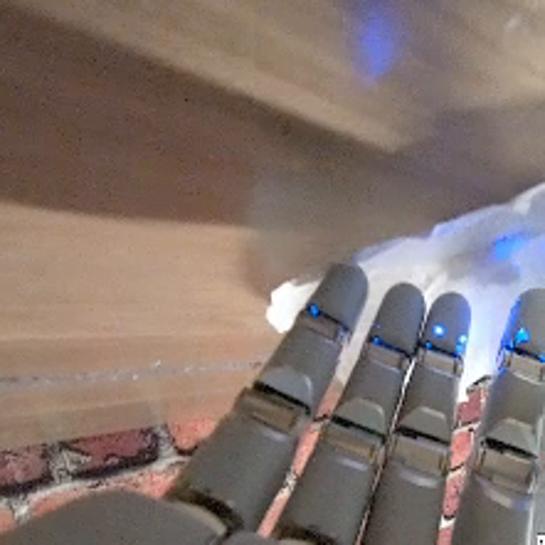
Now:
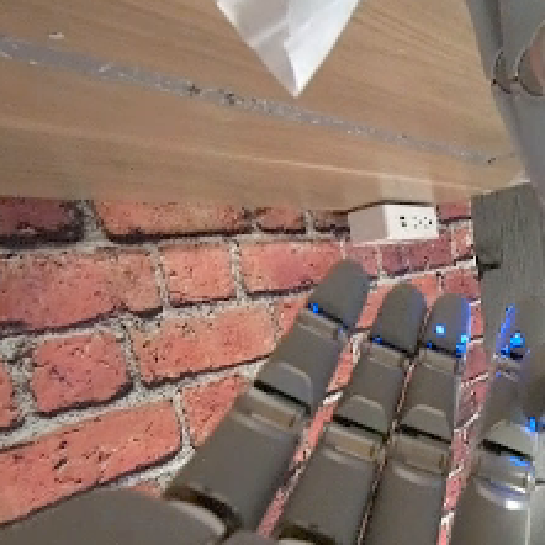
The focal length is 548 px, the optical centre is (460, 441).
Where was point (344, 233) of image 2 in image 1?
hidden
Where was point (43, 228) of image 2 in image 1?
[125, 455]
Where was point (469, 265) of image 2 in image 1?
hidden
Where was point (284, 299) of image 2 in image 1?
hidden
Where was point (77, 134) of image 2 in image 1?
[162, 397]
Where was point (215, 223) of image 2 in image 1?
hidden
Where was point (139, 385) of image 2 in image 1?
out of view
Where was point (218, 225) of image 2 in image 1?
hidden
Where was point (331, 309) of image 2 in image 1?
on the gripper
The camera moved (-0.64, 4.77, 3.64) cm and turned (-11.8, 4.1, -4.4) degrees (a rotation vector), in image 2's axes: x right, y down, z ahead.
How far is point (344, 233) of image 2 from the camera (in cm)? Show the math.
Same point in image 1: hidden, so can't triangulate
Estimated depth ≈ 82.3 cm
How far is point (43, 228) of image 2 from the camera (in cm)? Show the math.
Same point in image 1: (125, 455)
Lens distortion: small, but non-square pixels can throw off triangulation
Estimated depth ≈ 47.8 cm
